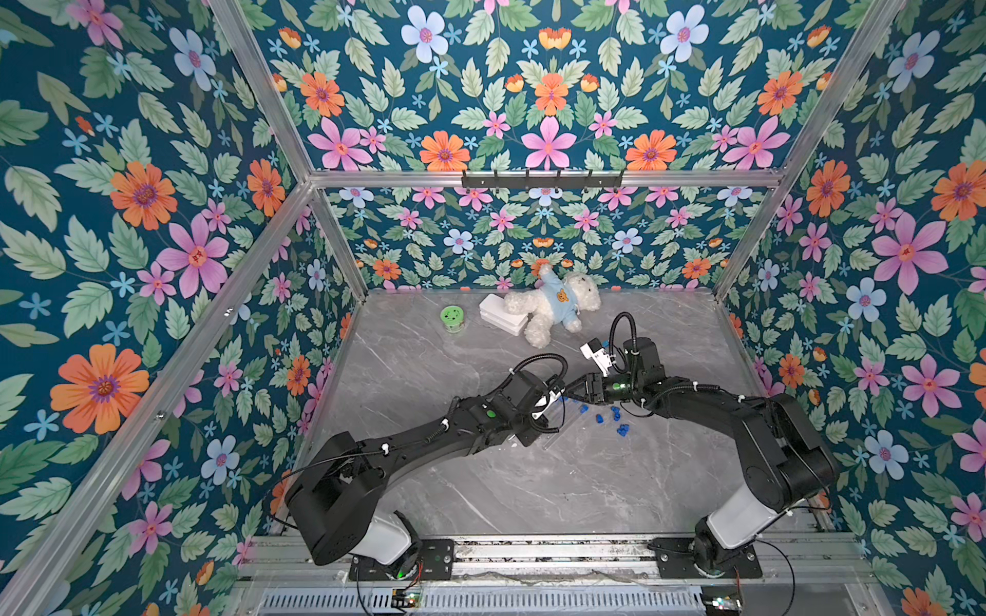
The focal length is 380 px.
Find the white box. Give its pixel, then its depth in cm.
(494, 310), 111.7 cm
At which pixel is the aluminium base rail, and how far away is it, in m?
(268, 558), 0.769 m
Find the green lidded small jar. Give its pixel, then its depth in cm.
(452, 316), 110.5 cm
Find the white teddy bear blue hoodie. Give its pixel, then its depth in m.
(555, 300), 1.093 m
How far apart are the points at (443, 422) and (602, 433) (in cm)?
51.2
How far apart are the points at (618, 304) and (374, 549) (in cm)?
91.2
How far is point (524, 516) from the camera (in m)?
0.81
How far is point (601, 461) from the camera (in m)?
0.89
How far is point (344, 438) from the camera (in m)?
0.46
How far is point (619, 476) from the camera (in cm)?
86.7
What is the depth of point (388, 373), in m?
1.04
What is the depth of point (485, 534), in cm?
79.2
